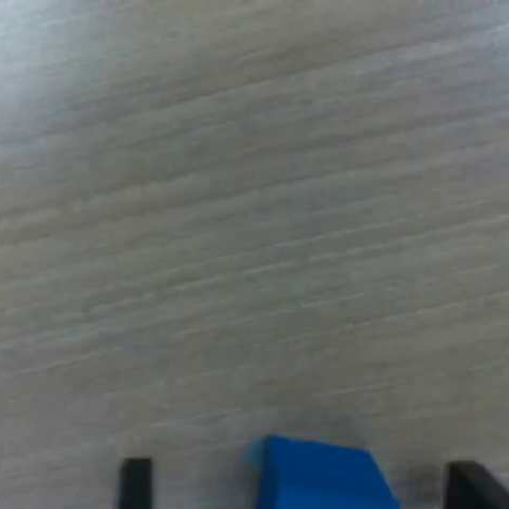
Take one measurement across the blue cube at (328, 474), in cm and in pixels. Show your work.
Real span ~ 2.7 cm
Edges: (262, 474), (381, 474)
Span in pixels = 381 - 262 = 119 px
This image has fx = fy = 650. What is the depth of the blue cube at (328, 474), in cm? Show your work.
Depth = focal length * real span / span in pixels = 650 * 2.7 / 119 = 14.7 cm
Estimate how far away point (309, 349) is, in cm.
15.9
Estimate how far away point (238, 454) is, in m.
0.164
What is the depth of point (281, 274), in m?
0.157
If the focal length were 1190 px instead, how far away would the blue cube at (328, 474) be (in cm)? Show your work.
Depth = focal length * real span / span in pixels = 1190 * 2.7 / 119 = 27.0 cm
